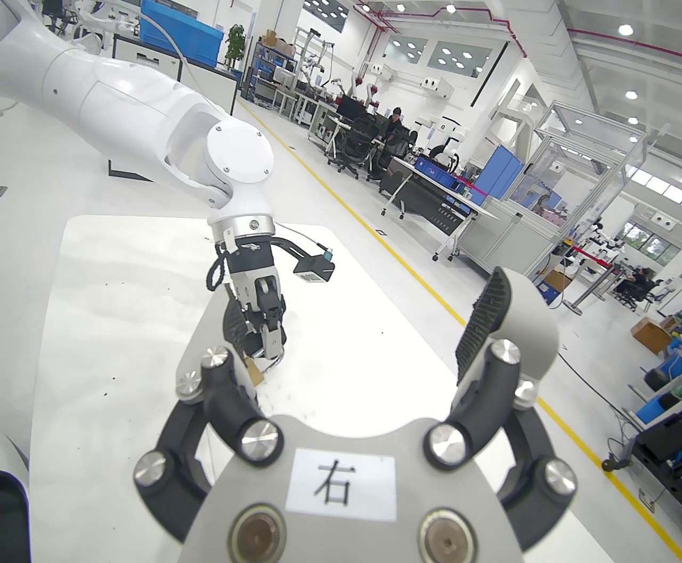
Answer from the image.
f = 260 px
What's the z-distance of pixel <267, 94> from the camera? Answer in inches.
Roughly 230.5 in
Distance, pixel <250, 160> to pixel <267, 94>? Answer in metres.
Roughly 7.100 m
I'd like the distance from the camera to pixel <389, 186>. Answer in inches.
Roughly 169.9 in
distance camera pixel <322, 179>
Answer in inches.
Roughly 153.5 in
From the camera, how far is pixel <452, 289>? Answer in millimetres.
Roughly 2552 mm
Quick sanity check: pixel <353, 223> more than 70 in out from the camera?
Yes
